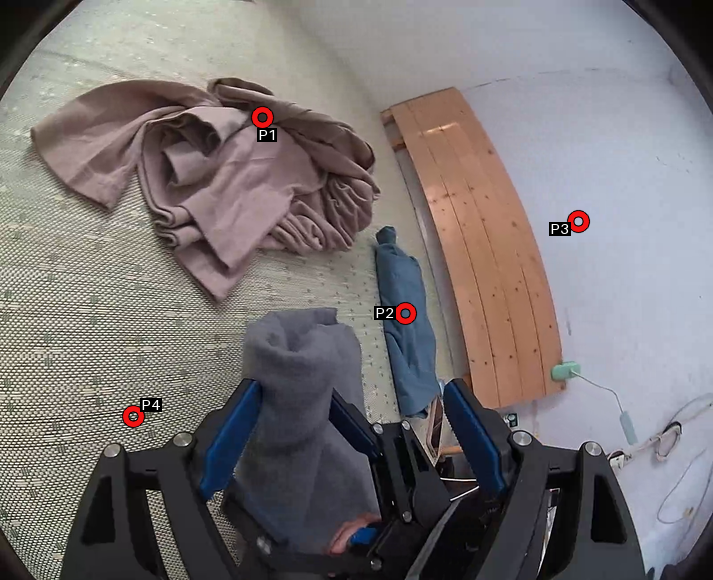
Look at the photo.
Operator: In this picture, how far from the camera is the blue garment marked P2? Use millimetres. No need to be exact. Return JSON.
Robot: {"value_mm": 500}
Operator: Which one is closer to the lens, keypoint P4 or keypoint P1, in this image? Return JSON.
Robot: {"value": "keypoint P4"}
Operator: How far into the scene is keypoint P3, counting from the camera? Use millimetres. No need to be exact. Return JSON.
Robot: {"value_mm": 819}
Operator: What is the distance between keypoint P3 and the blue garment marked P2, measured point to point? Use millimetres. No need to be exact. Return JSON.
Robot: {"value_mm": 993}
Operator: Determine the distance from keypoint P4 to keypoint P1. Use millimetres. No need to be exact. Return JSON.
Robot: {"value_mm": 296}
